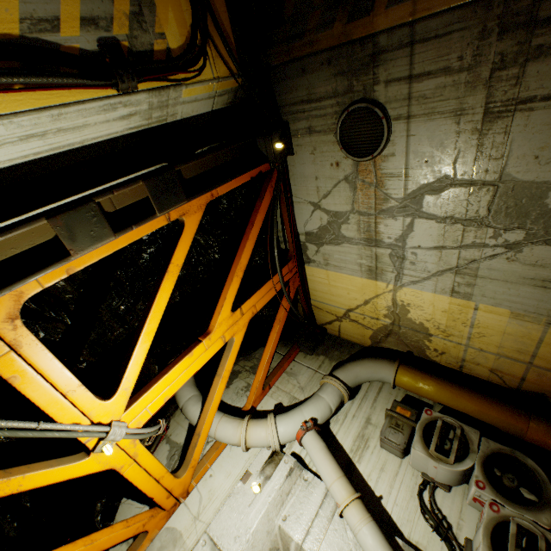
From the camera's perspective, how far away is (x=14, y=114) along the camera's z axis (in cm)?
234

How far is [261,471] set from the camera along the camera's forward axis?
15.5 feet

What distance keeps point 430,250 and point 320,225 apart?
6.66 ft

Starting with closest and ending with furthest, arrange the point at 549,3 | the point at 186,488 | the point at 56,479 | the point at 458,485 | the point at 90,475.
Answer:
the point at 549,3 < the point at 56,479 < the point at 458,485 < the point at 186,488 < the point at 90,475

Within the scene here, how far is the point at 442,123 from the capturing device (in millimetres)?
3490

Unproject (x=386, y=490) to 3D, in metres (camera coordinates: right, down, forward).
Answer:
(1.82, 3.50, 4.49)

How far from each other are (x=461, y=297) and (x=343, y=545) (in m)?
4.11

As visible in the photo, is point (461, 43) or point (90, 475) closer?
point (461, 43)

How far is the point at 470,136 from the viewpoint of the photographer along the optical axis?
11.1 ft

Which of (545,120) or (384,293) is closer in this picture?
(545,120)

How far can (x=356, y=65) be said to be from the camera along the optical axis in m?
3.70

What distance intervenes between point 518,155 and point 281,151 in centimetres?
326

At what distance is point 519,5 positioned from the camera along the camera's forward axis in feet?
8.68

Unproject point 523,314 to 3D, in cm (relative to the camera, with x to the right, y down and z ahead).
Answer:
(376, 59, 418)

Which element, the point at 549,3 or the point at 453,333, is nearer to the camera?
the point at 549,3

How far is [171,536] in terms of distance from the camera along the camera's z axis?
181 inches

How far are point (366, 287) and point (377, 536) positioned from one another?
3.87 metres

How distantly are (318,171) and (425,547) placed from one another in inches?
234

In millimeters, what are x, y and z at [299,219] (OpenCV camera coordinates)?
(502, -1177, 5840)

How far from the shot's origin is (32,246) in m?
2.72

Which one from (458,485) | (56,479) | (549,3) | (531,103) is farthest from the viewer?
(458,485)

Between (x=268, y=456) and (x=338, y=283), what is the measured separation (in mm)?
3641

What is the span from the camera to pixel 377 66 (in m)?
3.57
